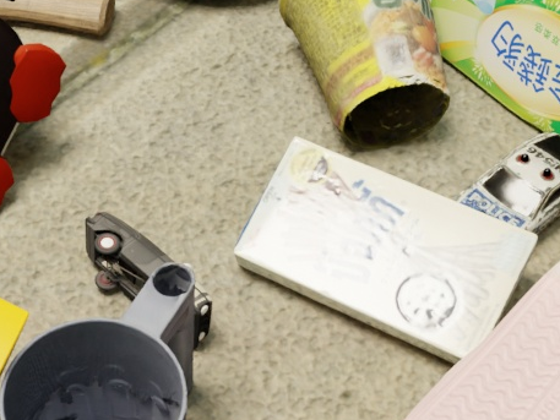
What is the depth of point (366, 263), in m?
0.623
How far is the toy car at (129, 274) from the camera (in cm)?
63.6
